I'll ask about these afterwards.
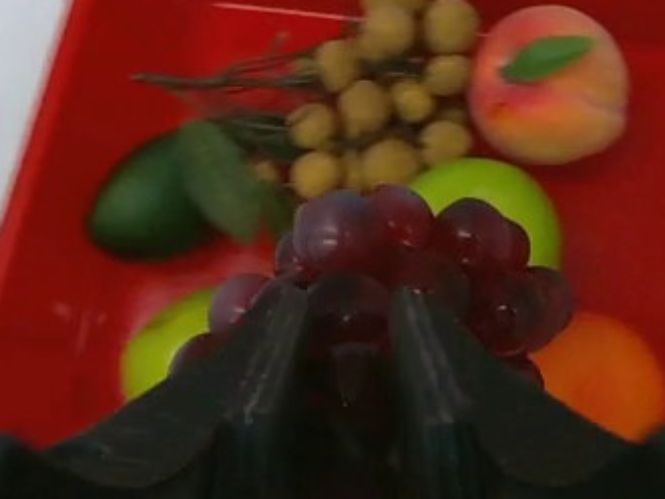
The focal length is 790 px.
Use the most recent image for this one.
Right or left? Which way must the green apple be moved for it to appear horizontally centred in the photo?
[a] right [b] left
a
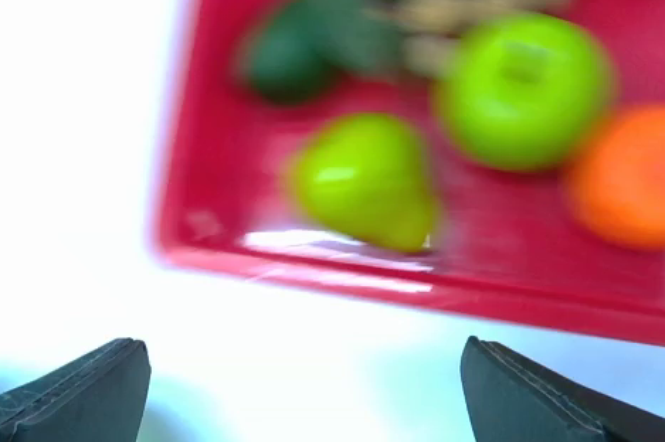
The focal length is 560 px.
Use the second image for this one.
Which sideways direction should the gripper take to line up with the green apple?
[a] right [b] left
a
